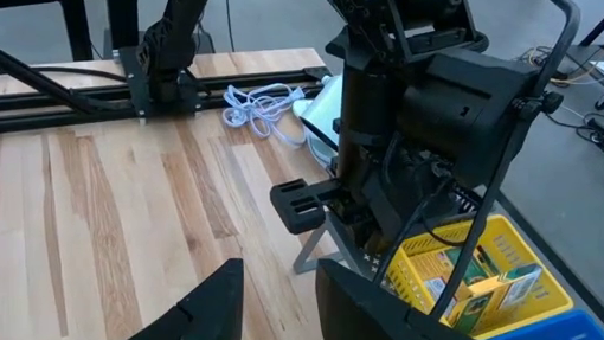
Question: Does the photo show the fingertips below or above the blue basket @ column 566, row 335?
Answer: In the photo, the fingertips are above the blue basket @ column 566, row 335.

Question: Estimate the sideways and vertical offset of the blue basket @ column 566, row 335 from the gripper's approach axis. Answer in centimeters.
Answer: Go 30.2 centimeters to the right and 19.0 centimeters down.

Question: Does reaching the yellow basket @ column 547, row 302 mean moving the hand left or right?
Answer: Right, as far as I can tell.

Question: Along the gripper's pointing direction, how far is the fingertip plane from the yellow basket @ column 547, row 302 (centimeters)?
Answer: About 23.6 centimeters, forward only.

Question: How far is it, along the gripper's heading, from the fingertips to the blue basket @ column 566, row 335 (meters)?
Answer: Still 0.207 meters.

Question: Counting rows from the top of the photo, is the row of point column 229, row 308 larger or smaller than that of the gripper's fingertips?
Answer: The row number is larger for point column 229, row 308.

